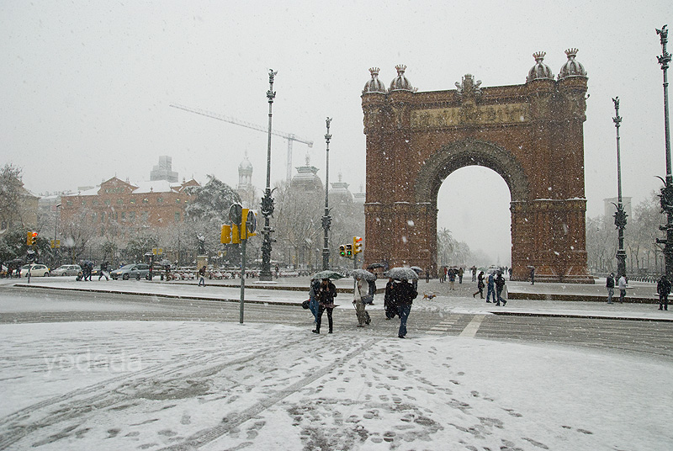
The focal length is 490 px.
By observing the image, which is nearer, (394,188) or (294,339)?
(294,339)

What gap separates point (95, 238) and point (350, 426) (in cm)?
8412

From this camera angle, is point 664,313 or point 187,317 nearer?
point 187,317

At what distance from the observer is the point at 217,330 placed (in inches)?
430

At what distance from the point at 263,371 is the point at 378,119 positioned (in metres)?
40.3

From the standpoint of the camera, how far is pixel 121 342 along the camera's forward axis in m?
8.86

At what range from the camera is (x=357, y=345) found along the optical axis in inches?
370

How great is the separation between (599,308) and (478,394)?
51.2 ft

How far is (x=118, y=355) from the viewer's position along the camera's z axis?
7699mm

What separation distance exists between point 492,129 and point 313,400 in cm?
3995

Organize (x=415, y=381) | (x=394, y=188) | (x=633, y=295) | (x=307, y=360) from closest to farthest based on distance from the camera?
(x=415, y=381)
(x=307, y=360)
(x=633, y=295)
(x=394, y=188)

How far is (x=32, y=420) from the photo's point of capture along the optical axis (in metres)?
4.61

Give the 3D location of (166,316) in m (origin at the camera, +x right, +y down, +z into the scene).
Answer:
(-4.91, 2.64, 14.30)

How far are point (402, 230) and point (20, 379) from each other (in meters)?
38.5

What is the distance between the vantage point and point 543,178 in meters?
40.3

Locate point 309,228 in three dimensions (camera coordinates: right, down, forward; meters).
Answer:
(-3.46, 0.37, 62.44)

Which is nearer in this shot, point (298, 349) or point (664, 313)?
point (298, 349)

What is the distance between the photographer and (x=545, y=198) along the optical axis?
1576 inches

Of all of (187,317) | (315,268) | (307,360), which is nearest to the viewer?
(307,360)

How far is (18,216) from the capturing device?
59281 millimetres

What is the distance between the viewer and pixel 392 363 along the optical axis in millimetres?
7727

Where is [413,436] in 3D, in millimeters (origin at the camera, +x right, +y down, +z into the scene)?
(695, 1903, 4461)

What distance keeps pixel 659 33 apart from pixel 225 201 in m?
54.8
